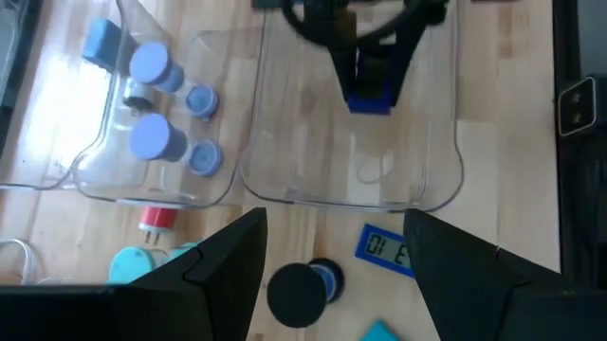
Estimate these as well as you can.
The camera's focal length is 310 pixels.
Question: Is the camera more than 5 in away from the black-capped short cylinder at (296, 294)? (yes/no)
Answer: Yes

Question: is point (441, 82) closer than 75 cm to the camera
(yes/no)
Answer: Yes

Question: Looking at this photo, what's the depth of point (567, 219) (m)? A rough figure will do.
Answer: Roughly 0.28 m from the viewpoint.

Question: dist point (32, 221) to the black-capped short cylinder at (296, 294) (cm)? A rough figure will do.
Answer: I'd say 43 cm.

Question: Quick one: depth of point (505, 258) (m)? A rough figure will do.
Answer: The depth is 0.07 m.

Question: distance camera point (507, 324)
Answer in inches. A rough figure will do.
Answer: Around 2 in.

